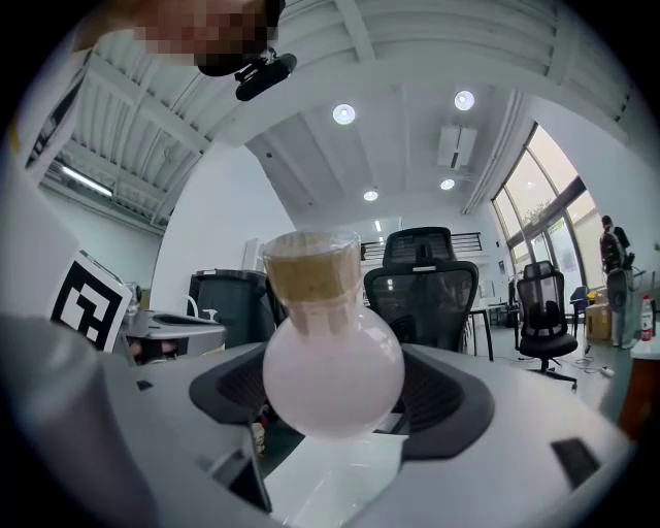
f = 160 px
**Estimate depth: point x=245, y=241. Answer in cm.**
227.7 centimeters.

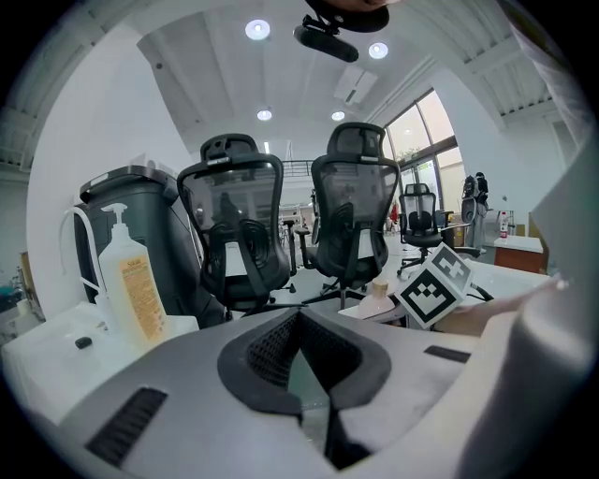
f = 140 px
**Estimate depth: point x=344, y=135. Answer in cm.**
55.2 centimeters.

